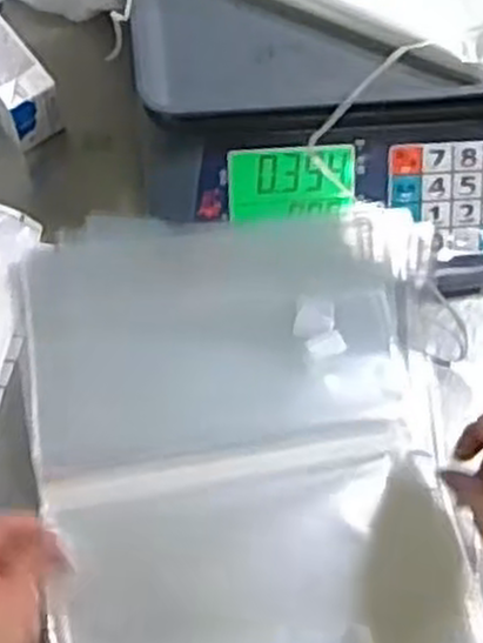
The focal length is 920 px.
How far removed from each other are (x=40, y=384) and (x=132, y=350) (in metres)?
0.066

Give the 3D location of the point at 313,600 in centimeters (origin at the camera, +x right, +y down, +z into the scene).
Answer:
(4.5, 17.8, 61.8)

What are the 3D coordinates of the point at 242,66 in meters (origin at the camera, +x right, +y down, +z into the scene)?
(0.001, -0.176, 0.623)

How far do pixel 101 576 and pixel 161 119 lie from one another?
306 mm

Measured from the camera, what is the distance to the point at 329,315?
652 millimetres

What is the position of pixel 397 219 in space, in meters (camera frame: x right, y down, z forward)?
(0.110, -0.073, 0.658)

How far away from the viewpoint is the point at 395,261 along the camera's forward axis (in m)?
0.662

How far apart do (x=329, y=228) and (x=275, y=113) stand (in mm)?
90

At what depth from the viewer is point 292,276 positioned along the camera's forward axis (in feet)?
2.131

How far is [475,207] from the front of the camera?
66.2 centimetres

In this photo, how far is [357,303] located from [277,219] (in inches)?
3.25

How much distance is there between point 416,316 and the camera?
0.681 meters

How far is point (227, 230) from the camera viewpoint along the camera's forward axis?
0.643m

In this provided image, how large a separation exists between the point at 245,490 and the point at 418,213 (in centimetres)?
22.7

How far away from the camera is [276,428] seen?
0.643 metres

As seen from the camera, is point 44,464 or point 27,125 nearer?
point 44,464

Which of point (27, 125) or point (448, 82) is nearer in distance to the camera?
point (448, 82)

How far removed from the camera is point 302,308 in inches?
25.57

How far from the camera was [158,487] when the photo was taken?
62.2 cm

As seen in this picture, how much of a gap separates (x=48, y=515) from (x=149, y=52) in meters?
0.313
